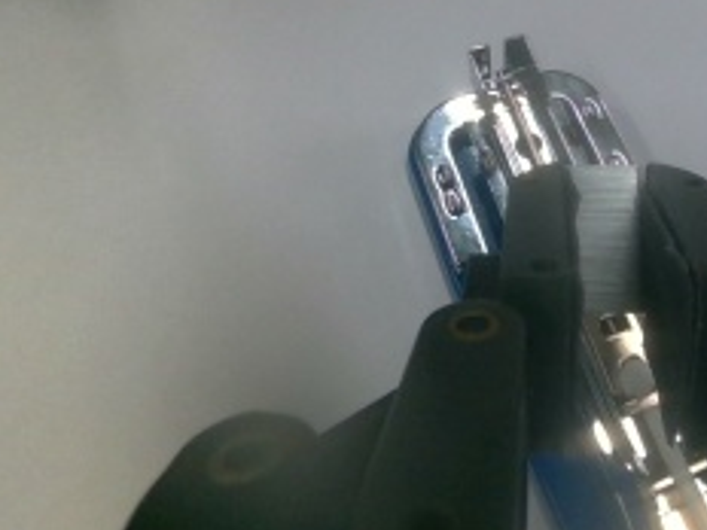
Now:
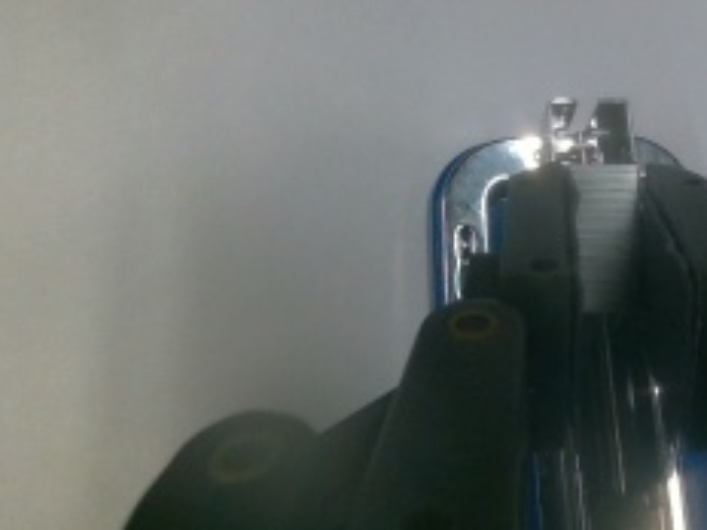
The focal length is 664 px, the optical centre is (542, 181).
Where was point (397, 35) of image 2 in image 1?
[347, 58]
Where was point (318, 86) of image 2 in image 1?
[297, 112]
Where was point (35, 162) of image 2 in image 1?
[93, 227]
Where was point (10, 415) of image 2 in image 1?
[134, 410]
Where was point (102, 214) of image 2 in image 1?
[158, 250]
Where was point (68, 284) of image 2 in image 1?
[148, 306]
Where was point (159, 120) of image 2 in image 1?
[181, 170]
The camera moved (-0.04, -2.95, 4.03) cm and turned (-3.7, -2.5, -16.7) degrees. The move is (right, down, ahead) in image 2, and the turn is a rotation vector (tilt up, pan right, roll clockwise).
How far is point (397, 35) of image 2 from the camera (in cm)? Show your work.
In image 1: (347, 58)
Lens distortion: small
With the camera's turn undone = (347, 58) rotated by (3.7, 2.5, 16.7) degrees = (425, -32)
Disparity in y = -32 - 35 = -67 px
Pixels from centre = -32 - 181 = -213 px
Depth = (focal length × move down - pixels from centre × move ahead) / disparity = (664 × (-2.95) - (-213) × 4.03) / (-67) = (-1958.8 - (-858.39)) / (-67) = -1100.41 / (-67) = 16.4 cm
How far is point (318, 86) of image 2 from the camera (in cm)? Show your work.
In image 1: (297, 112)
Lens distortion: small
With the camera's turn undone = (297, 112) rotated by (3.7, 2.5, 16.7) degrees = (362, 7)
Disparity in y = 7 - 86 = -79 px
Pixels from centre = 7 - 181 = -174 px
Depth = (focal length × move down - pixels from centre × move ahead) / disparity = (664 × (-2.95) - (-174) × 4.03) / (-79) = (-1958.8 - (-701.22)) / (-79) = -1257.58 / (-79) = 15.9 cm
